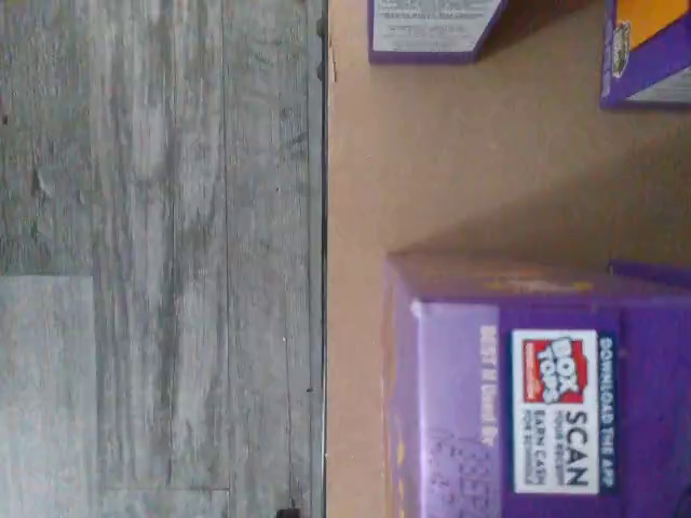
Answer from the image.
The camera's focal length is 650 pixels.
Question: How much farther from the camera is point (343, 426) than point (501, 438)? (in inches)
Answer: about 8.2in

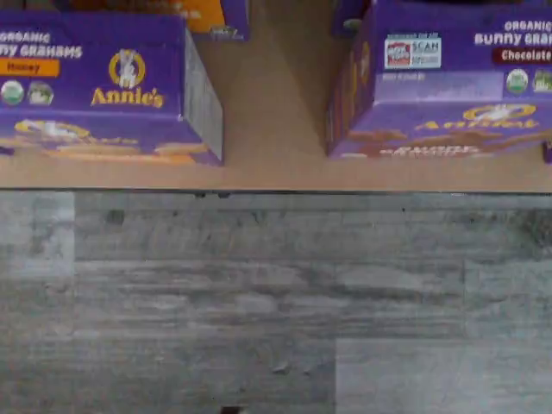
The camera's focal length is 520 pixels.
Question: How much farther from the camera is point (177, 366) than point (47, 185)? (in inches)
Answer: about 2.6in

